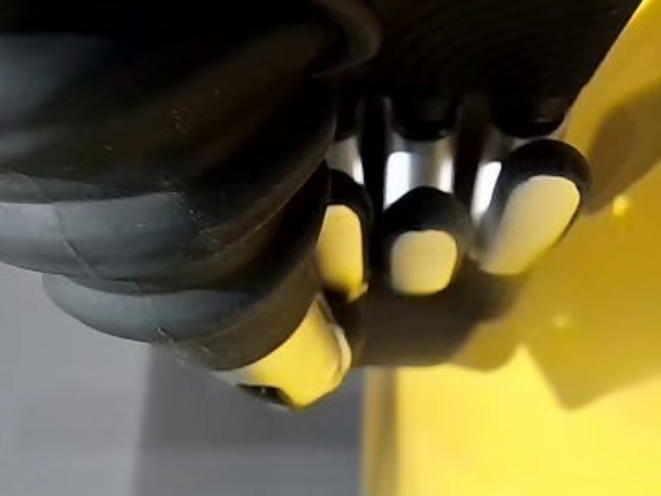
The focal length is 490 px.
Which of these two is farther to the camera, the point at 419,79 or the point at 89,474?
the point at 89,474

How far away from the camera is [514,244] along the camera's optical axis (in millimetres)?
116

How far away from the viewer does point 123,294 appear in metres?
0.067

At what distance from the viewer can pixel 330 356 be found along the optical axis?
105 millimetres

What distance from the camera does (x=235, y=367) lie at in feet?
0.274

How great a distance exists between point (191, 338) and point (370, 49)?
4.8 centimetres

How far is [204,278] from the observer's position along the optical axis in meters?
0.065

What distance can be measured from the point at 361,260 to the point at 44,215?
0.222ft

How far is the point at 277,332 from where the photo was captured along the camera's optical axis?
0.081m

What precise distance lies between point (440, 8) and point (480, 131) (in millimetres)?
34

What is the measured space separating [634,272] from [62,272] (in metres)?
0.129

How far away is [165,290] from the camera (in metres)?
0.066

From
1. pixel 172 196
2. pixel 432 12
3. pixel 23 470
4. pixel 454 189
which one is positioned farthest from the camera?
pixel 23 470

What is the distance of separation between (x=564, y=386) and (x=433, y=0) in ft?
0.384

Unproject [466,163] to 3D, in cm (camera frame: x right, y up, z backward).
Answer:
(3.0, 1.8, -10.9)

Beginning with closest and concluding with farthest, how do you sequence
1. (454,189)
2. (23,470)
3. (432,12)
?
(432,12)
(454,189)
(23,470)

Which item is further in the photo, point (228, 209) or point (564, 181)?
point (564, 181)

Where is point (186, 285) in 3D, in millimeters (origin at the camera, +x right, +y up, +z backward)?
(-19, -5, -65)

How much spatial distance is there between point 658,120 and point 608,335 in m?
0.058

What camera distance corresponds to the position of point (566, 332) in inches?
5.77

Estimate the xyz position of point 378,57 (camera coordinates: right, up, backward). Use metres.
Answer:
(0.009, 0.033, -0.087)

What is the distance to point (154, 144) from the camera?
0.048m

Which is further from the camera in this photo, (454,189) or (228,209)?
(454,189)
